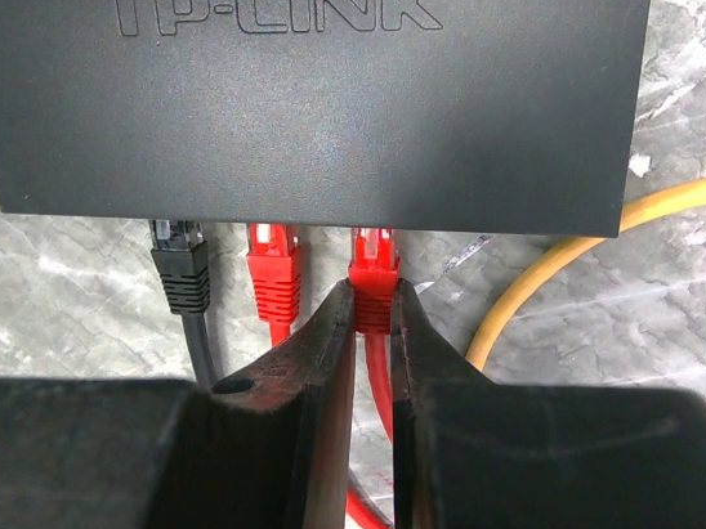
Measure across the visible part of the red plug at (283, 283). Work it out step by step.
Physical size ≈ 1.3 cm
Opposite edges: (254, 285), (300, 282)
Apparent size = sqrt((300 - 254)^2 + (285 - 282)^2) = 46 px
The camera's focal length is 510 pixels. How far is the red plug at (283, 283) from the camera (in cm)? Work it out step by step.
Distance from the camera = focal length * physical size / apparent size = 510 * 1.3 / 46 = 14.4 cm
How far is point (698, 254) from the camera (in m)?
0.14
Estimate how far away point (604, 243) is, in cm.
13.9
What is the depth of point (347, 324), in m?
0.11
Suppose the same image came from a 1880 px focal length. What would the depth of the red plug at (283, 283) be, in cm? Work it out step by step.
Distance from the camera = focal length * physical size / apparent size = 1880 * 1.3 / 46 = 53.1 cm
